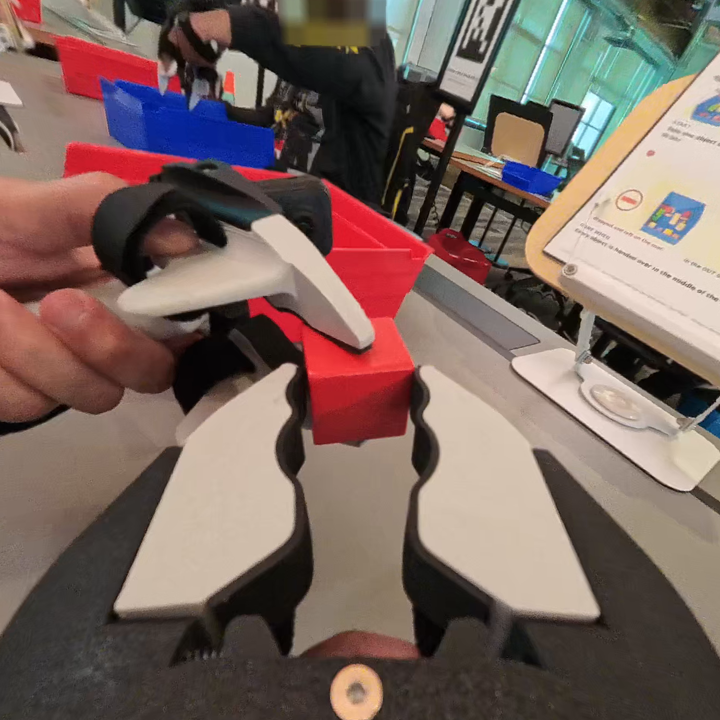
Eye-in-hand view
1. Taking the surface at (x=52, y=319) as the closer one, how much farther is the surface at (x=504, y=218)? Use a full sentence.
The additional distance from the camera to the surface at (x=504, y=218), beyond the surface at (x=52, y=319), is 189.8 in.
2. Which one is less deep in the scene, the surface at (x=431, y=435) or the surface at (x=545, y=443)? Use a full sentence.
Out of the surface at (x=431, y=435) and the surface at (x=545, y=443), closest to the camera is the surface at (x=431, y=435).
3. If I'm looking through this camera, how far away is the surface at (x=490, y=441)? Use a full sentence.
The camera sees the surface at (x=490, y=441) at a depth of 3.7 in.
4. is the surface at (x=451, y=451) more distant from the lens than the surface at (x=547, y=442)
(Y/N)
N
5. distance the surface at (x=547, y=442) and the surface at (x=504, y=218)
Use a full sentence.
distance from the surface at (x=547, y=442) to the surface at (x=504, y=218) is roughly 199.6 in
